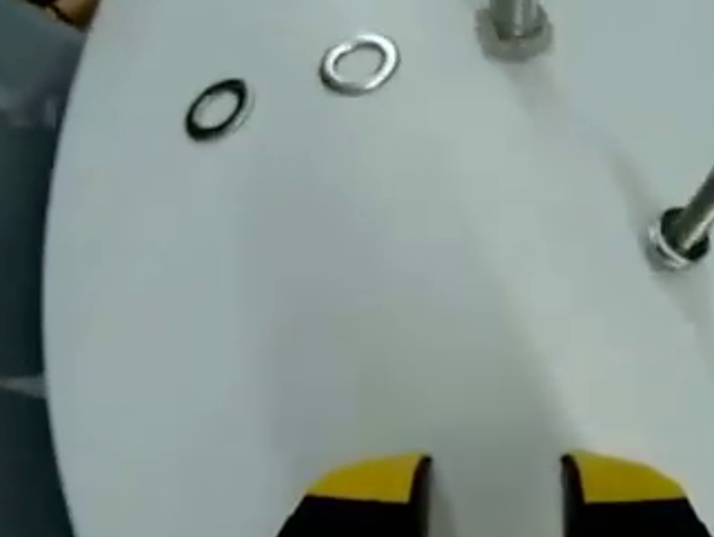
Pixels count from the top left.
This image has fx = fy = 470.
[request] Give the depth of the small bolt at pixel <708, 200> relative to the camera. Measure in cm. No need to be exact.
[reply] 9 centimetres
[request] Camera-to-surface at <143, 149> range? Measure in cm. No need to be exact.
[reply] 21 centimetres
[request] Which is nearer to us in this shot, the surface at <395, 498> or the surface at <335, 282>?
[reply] the surface at <395, 498>
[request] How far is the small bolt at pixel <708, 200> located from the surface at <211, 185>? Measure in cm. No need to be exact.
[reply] 18 centimetres
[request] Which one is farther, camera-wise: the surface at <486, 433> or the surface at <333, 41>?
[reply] the surface at <333, 41>
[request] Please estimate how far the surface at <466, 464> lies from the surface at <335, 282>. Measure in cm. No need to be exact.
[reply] 7 centimetres
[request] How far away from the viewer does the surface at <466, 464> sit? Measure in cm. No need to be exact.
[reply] 12 centimetres
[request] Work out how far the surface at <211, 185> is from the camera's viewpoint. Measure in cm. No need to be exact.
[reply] 19 centimetres
